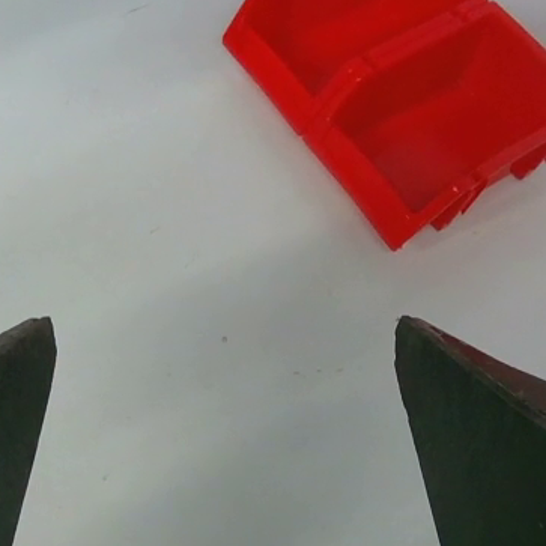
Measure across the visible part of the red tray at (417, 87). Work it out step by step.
True size ≈ 18.1 cm
Edges: (309, 145), (487, 0)
Apparent size = √((487 - 309)² + (145 - 0)²) = 230 px
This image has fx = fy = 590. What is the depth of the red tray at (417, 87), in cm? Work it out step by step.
Distance = focal length · true size / apparent size = 590 · 18.1 / 230 = 46.4 cm
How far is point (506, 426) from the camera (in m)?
0.09
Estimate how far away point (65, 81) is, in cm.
52.7
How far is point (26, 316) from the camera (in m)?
0.44
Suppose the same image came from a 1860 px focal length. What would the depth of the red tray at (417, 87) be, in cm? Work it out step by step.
Distance = focal length · true size / apparent size = 1860 · 18.1 / 230 = 146.4 cm
